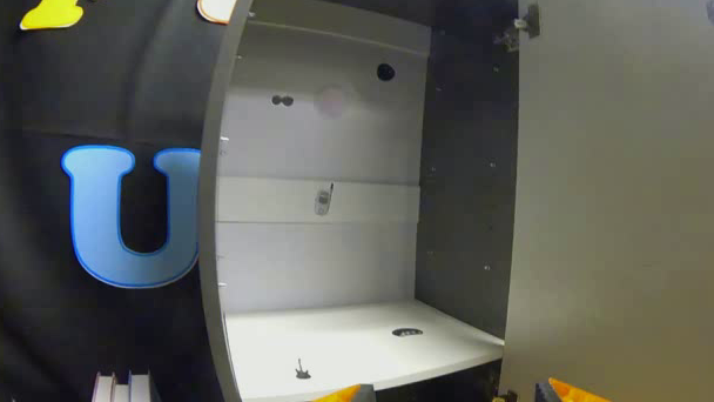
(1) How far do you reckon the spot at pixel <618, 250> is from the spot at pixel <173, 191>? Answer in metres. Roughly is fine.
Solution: 0.74 metres
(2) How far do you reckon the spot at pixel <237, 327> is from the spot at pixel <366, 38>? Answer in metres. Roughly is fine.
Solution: 0.60 metres
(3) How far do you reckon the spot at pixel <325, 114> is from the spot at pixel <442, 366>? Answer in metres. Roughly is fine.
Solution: 0.48 metres
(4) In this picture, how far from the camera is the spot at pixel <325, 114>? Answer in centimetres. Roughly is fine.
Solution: 63 centimetres
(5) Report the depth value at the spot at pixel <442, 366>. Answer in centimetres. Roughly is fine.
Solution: 40 centimetres
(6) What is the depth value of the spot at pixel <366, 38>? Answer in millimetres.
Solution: 650 millimetres
